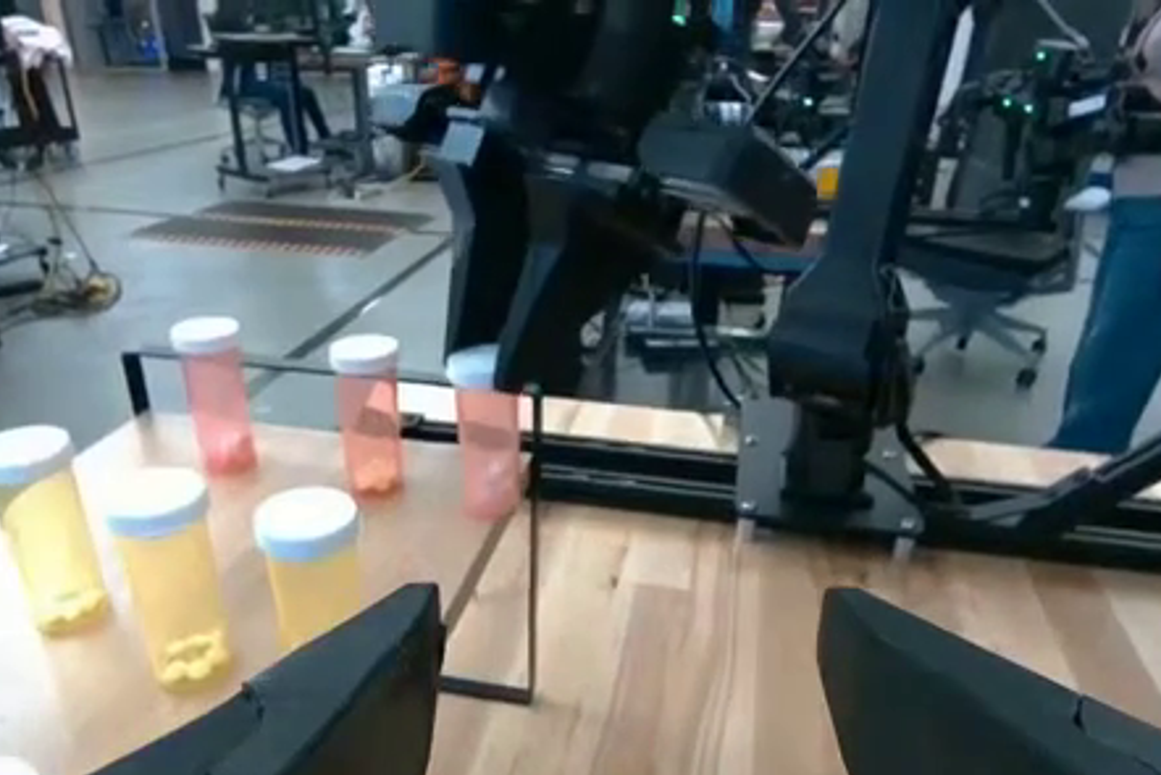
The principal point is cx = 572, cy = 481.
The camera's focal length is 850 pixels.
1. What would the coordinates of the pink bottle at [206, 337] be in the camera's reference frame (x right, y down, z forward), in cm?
-14.7, -5.7, 34.2
